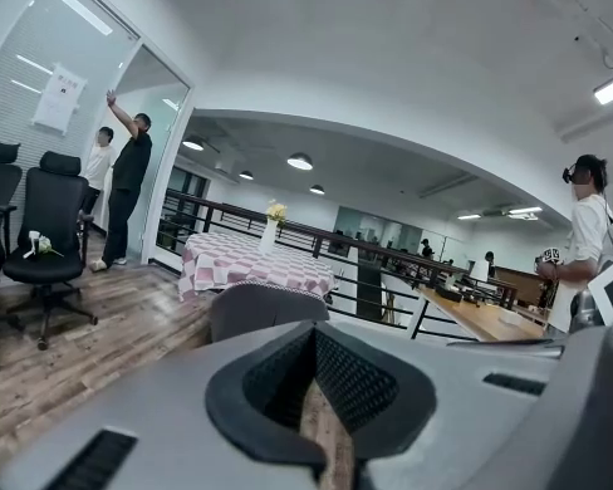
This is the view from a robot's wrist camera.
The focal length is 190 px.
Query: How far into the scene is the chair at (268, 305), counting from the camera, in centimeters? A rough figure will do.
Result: Around 56 centimeters
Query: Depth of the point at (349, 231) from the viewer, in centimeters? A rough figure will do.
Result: Around 625 centimeters
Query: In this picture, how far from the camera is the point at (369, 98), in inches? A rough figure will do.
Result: Around 65 inches
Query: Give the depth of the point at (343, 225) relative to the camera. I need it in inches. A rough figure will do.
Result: Around 246 inches
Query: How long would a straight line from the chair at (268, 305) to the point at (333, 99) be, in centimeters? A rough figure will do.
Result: Around 214 centimeters
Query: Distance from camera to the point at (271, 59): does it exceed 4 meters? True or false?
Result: False
